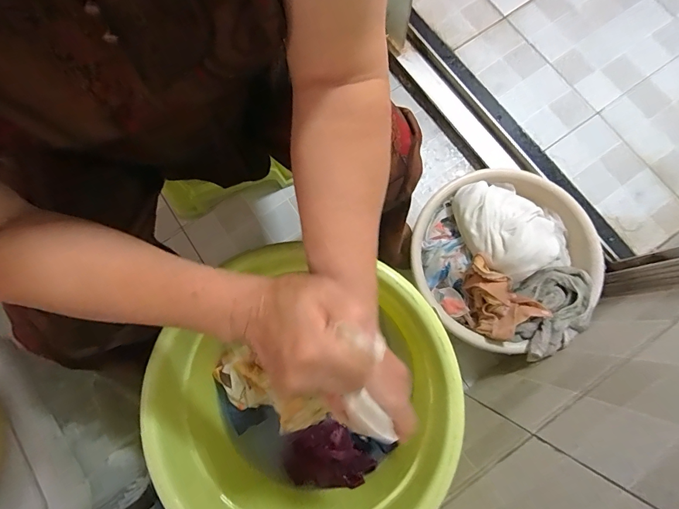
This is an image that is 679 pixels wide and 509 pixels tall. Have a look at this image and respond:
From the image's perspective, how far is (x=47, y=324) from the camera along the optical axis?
32.6 centimetres

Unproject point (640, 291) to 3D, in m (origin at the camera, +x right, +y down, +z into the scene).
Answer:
(0.484, 0.059, 0.599)

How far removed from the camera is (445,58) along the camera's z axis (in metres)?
0.805

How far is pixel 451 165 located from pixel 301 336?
2.293 ft

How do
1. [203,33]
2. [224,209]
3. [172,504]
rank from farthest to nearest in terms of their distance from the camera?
[224,209]
[172,504]
[203,33]

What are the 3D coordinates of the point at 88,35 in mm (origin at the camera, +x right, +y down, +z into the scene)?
(-151, -132, 221)

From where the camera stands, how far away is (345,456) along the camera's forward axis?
21.08 inches

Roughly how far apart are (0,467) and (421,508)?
444 millimetres

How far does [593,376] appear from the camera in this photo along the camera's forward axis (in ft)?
1.615

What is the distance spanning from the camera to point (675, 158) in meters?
0.783

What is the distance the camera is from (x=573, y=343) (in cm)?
60.0

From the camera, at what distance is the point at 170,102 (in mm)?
289

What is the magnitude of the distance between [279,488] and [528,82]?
0.914 metres

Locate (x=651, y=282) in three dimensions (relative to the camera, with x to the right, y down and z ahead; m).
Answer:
(0.496, 0.044, 0.593)

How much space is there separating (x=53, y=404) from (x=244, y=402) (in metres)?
0.228

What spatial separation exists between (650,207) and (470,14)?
1.891 feet

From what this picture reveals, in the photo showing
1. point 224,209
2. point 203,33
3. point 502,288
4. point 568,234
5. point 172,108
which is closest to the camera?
point 203,33

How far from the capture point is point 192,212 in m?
0.774

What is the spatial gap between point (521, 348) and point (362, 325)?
47.5 centimetres

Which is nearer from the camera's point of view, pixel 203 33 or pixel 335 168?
pixel 203 33

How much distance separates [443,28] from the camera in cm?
86.3

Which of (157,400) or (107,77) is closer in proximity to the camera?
(107,77)

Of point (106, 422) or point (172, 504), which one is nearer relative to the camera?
point (172, 504)
